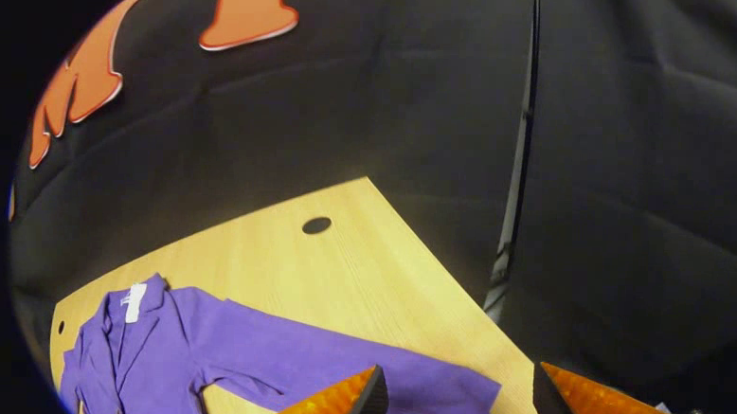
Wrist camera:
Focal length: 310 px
The spot at (336, 374) has a depth from the camera of 10 inches.
Of the spot at (528, 302) and the spot at (298, 63), the one in front from the camera's view is the spot at (298, 63).
A string stretched from the spot at (298, 63) to the spot at (528, 302) would measure 38 inches.
